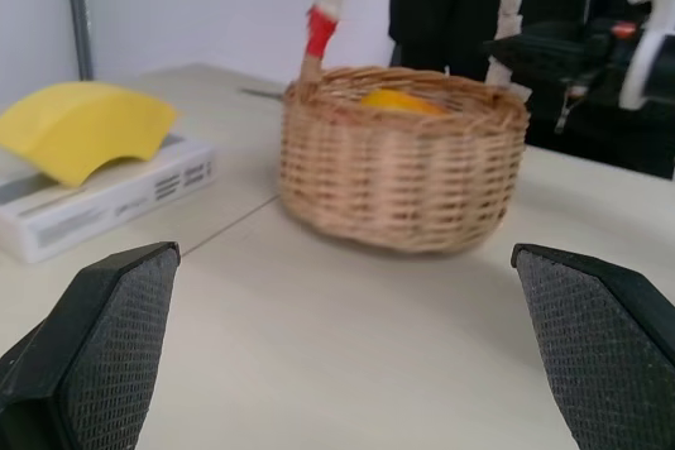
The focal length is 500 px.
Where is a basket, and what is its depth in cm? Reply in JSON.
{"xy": [400, 181], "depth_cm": 33.8}
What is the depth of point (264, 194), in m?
0.453
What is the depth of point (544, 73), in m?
0.354
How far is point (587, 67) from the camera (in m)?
0.333
